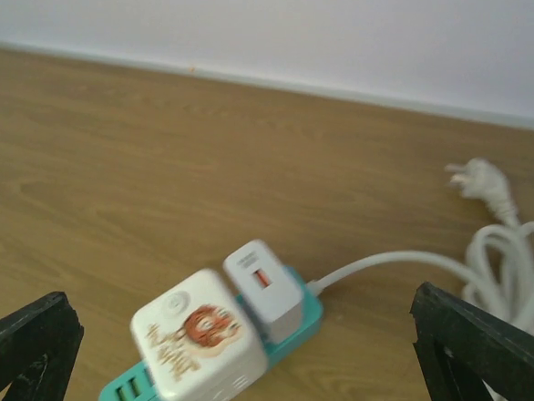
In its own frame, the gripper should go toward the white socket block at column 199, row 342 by 2.4 cm to the left and 8.2 cm down.
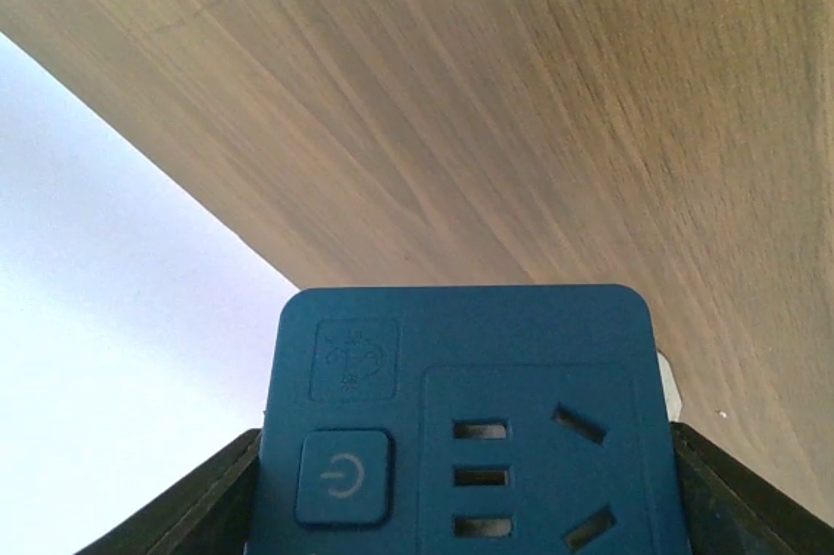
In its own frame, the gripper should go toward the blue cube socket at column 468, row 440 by 0.0 cm to the left and 1.4 cm up.
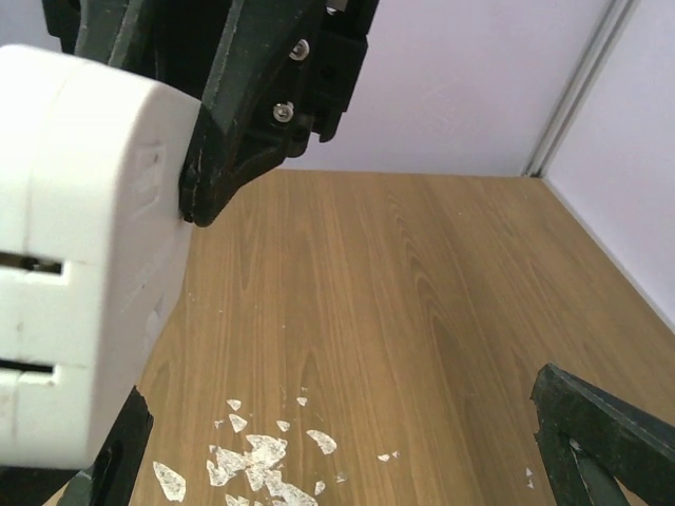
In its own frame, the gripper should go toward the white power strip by 2.7 cm to the left and 6.4 cm up.
